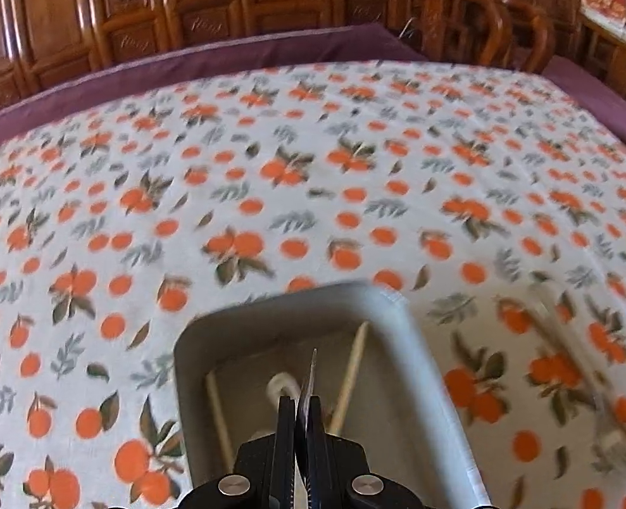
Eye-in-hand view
So which is further, the grey tray seen at (402, 325) or point (56, 251)? Answer: Point (56, 251).
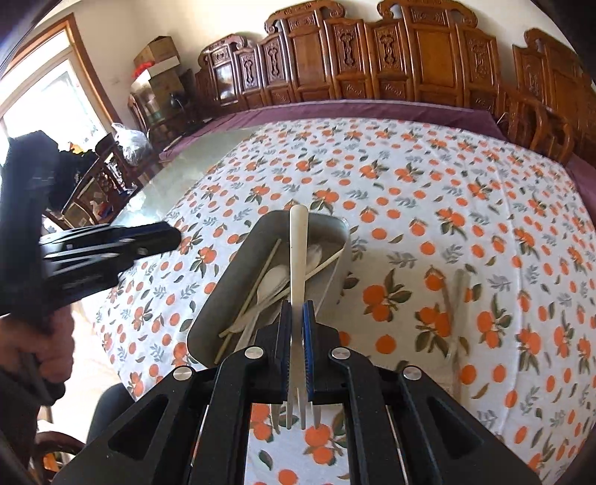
So which is further, the tray seen at (238, 269) or point (343, 173)? Answer: Point (343, 173).
